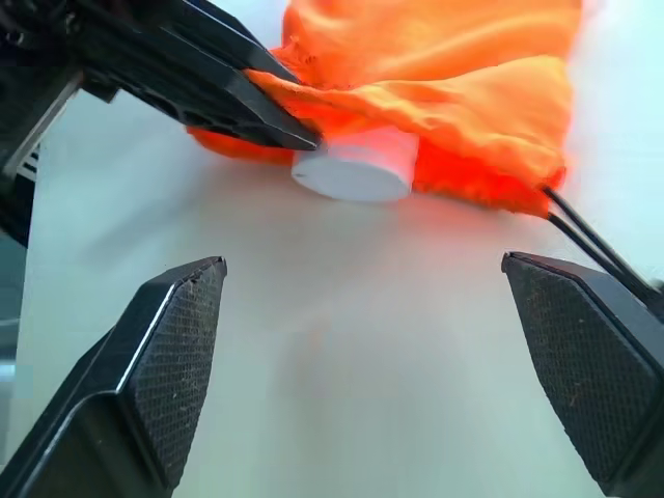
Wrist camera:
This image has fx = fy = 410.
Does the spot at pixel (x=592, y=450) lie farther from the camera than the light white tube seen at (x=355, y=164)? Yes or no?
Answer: No
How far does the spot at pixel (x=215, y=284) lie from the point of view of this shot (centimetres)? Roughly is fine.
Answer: 9 centimetres
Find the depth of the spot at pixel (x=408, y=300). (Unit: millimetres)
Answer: 127 millimetres
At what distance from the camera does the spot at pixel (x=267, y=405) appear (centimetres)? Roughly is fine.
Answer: 11 centimetres
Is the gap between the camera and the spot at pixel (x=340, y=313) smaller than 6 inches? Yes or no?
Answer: Yes
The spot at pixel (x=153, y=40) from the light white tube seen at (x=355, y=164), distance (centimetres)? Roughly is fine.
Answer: 7 centimetres
